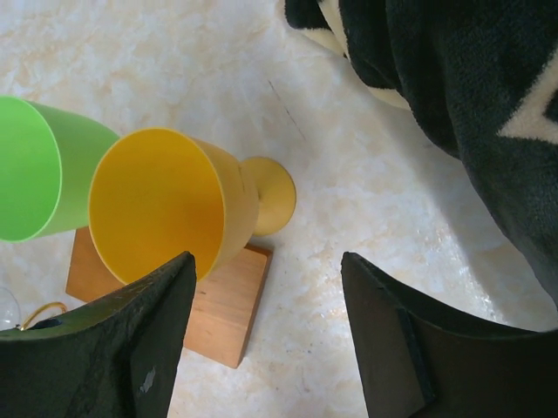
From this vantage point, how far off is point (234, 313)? I'd estimate 12.7in.
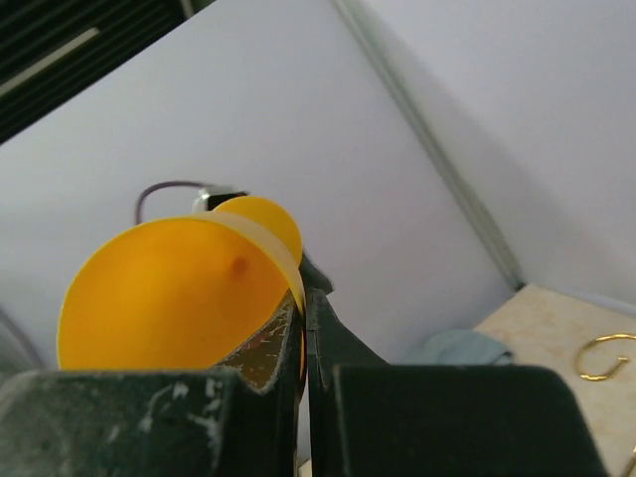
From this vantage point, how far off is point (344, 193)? I'd estimate 35.2in.
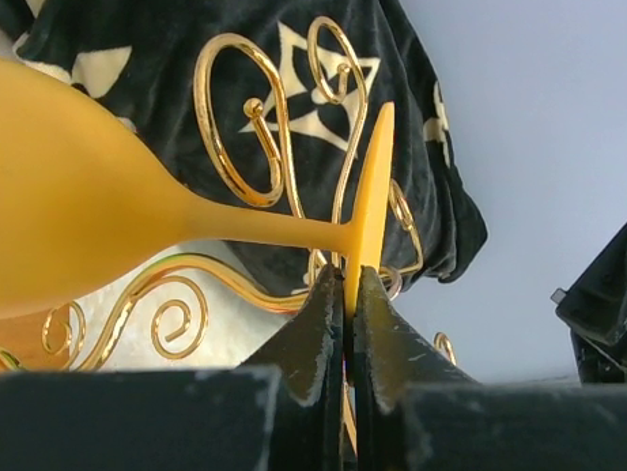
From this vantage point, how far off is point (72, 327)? I'd estimate 19.0in.
